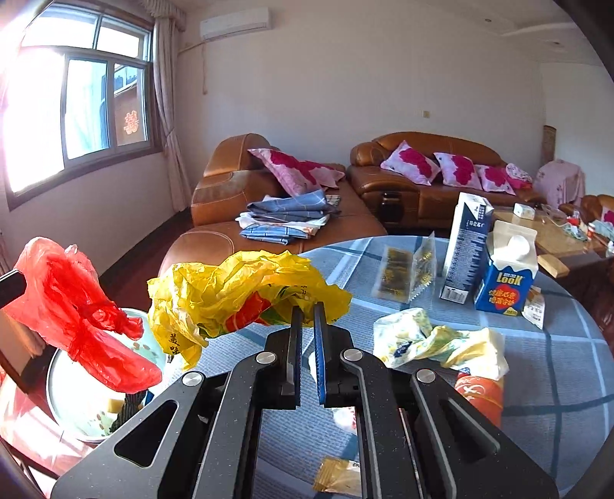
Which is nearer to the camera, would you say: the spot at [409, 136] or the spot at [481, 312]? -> spot at [481, 312]
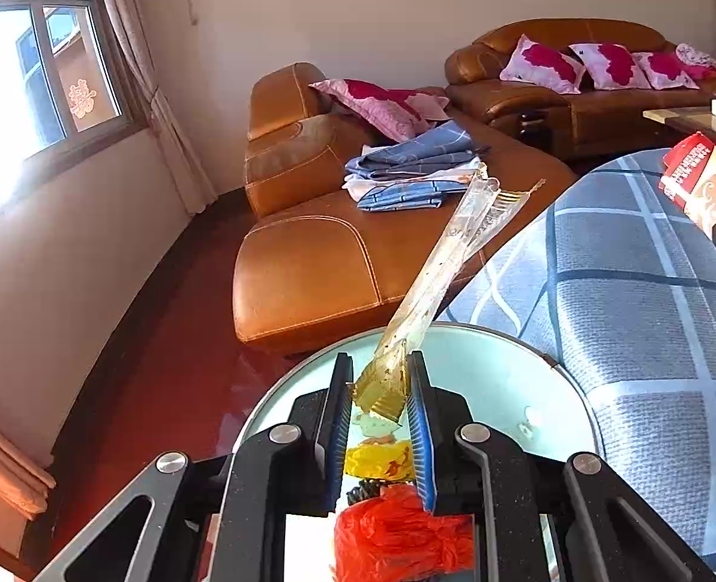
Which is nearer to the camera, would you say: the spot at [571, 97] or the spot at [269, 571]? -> spot at [269, 571]
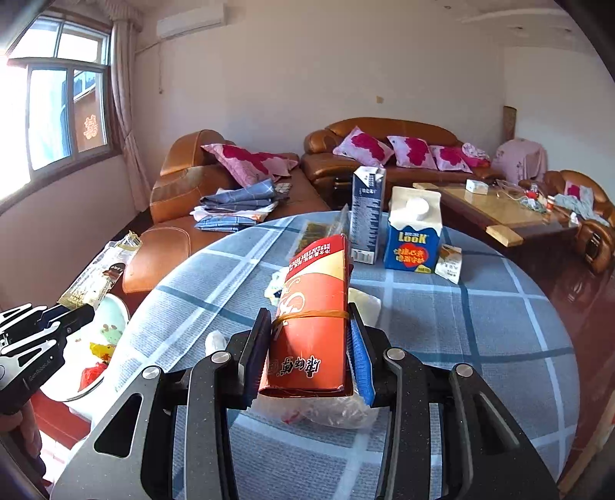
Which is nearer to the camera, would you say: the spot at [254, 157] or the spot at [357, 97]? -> spot at [254, 157]
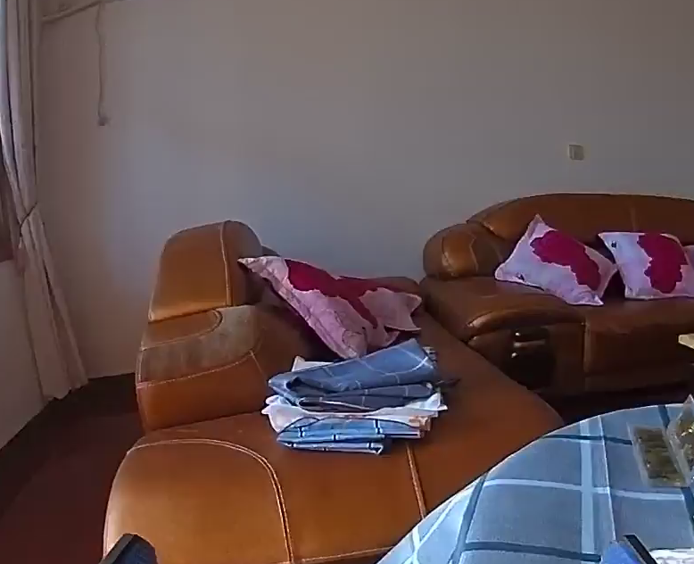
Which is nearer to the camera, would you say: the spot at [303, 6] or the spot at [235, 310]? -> spot at [235, 310]
